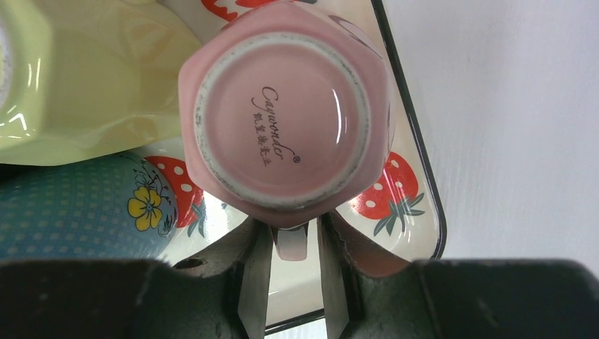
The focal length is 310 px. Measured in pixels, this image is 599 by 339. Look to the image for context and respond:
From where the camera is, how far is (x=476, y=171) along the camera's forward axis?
7.75 inches

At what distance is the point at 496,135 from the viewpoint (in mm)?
192

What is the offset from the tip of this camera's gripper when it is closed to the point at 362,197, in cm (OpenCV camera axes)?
(4.4, 0.1, 5.1)

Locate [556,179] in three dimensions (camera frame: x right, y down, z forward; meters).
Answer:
(0.169, 0.006, 0.197)

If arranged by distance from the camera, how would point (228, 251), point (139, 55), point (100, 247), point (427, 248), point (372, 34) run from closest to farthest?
point (228, 251), point (139, 55), point (100, 247), point (372, 34), point (427, 248)

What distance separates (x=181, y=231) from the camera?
0.689 feet

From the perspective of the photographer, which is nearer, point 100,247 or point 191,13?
point 100,247

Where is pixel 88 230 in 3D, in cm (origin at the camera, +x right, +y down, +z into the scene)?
(-9.3, 2.7, 13.4)

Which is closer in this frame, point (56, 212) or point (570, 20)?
point (56, 212)

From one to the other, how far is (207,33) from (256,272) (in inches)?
5.97

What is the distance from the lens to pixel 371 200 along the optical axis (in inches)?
7.90

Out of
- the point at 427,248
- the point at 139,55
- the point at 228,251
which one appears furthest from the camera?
the point at 427,248

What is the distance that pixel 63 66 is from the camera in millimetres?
86

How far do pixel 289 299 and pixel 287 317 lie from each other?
0.013 metres

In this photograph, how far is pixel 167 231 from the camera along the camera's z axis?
0.626 feet

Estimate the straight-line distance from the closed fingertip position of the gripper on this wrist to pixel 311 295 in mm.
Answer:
98

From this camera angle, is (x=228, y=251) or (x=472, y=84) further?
(x=472, y=84)

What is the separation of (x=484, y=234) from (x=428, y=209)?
4.9cm

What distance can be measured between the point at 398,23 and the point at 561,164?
0.139 metres

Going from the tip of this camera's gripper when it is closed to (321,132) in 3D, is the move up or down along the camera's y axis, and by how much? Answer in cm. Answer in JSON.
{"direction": "up", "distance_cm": 2.8}

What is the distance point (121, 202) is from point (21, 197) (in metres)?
0.039

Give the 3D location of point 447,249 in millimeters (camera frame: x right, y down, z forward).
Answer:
(103, 54, 209)

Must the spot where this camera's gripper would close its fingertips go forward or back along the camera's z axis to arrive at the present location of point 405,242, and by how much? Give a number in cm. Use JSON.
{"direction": "forward", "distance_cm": 5.4}

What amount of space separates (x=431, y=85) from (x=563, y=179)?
0.108 m

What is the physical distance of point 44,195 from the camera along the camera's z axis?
130 mm

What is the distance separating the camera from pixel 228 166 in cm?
8.9

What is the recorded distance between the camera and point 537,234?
0.674ft
